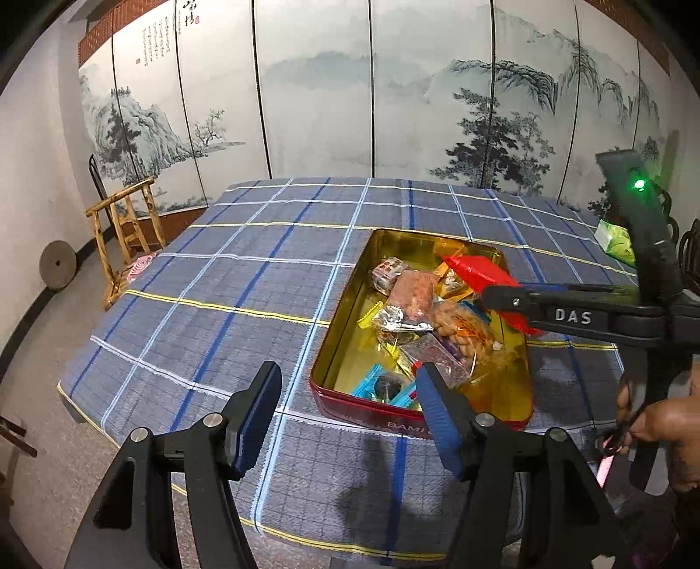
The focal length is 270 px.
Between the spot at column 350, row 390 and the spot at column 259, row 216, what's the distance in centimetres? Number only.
41.2
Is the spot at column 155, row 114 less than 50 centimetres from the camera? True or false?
false
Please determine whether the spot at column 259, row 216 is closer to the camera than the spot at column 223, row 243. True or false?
false
